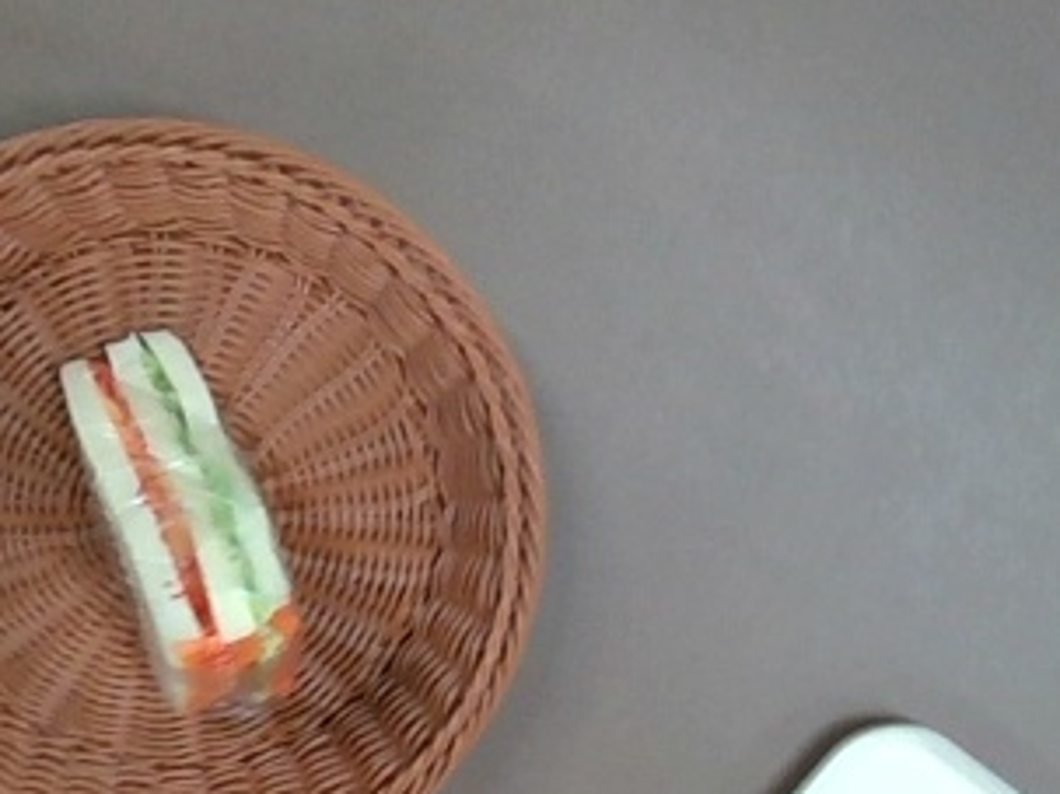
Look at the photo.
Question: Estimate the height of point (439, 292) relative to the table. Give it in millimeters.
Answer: about 52 millimetres

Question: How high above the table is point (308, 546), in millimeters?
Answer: about 16 millimetres

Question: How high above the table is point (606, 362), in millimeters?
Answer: about 0 millimetres

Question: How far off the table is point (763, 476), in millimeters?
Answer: about 0 millimetres

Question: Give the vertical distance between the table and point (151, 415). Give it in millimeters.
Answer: about 58 millimetres

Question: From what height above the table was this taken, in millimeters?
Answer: about 545 millimetres

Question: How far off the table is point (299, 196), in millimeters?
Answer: about 53 millimetres

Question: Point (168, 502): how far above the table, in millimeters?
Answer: about 92 millimetres

